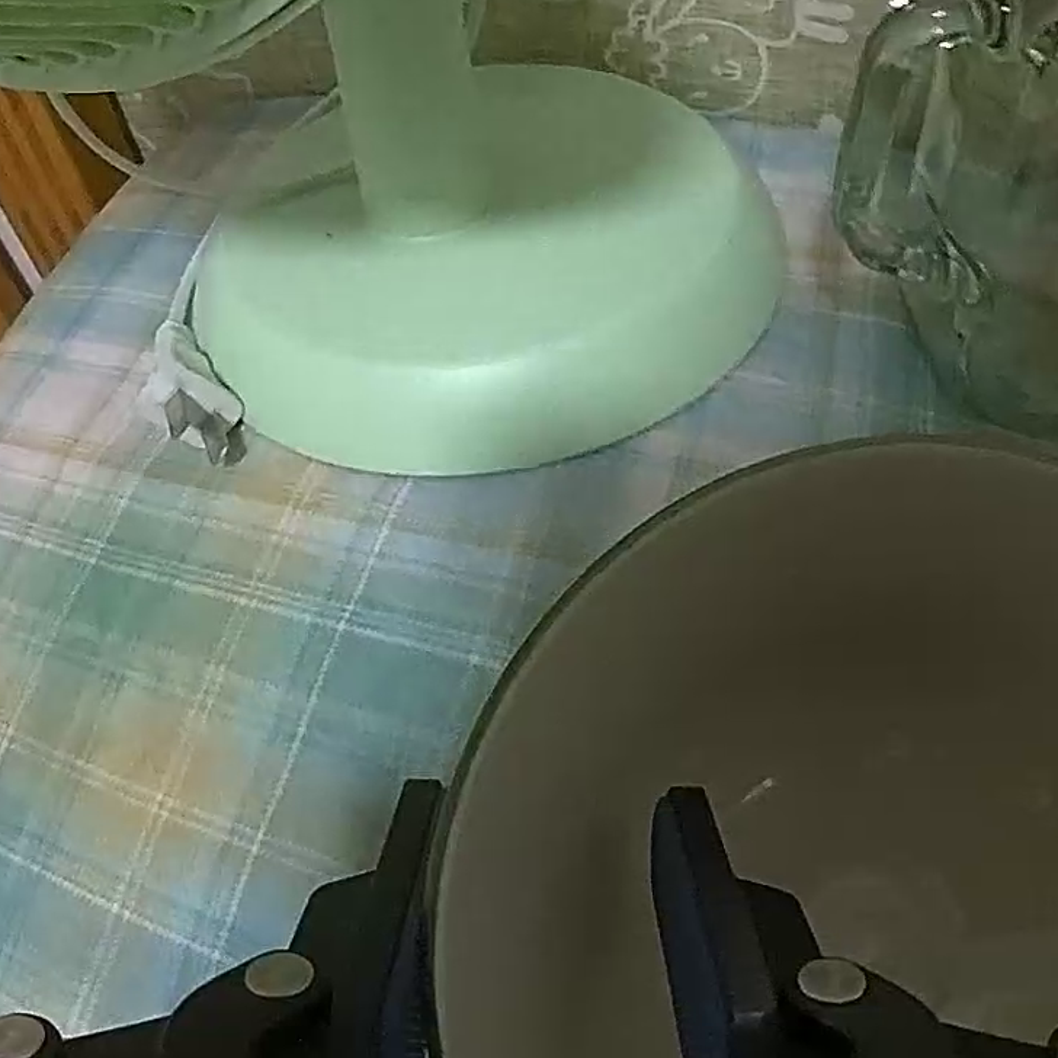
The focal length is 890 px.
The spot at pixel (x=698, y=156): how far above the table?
About 2.1 centimetres
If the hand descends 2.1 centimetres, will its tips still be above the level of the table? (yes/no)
Yes
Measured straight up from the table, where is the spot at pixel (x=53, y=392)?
About 0.0 centimetres
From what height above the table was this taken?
About 16.4 centimetres
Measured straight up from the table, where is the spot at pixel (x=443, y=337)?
About 1.7 centimetres
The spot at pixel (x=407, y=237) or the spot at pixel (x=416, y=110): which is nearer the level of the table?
The spot at pixel (x=407, y=237)
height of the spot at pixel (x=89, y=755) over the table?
About 0.0 centimetres
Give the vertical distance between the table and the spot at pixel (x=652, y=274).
About 1.8 centimetres
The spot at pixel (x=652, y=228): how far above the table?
About 2.0 centimetres
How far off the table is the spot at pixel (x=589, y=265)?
About 1.9 centimetres
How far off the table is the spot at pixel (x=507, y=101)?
About 2.2 centimetres
